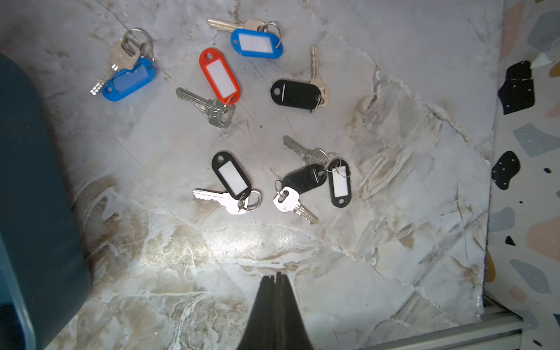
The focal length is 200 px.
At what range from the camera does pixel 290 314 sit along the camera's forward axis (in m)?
0.068

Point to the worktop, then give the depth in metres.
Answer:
(212,257), 0.200 metres

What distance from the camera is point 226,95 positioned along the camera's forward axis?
179 mm

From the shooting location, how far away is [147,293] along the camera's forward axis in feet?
0.644

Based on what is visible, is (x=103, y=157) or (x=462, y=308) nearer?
(x=103, y=157)

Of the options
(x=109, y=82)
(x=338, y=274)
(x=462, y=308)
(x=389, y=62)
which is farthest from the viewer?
(x=462, y=308)

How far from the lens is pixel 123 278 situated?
19.1 centimetres

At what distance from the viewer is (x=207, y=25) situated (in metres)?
0.173

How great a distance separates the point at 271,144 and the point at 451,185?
0.700 feet

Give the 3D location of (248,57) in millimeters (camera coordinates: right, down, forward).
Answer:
(-25, -100, 181)

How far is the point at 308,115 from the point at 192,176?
4.92 inches

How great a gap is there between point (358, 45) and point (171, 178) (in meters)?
0.217

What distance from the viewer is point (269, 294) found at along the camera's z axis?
7.9cm

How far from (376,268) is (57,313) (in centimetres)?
29.2

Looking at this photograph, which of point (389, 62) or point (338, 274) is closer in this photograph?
point (389, 62)

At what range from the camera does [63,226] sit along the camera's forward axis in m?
0.159

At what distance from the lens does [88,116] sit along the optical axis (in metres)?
0.170

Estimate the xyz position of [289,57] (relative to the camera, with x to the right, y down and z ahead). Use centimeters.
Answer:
(1.3, -10.2, 18.6)
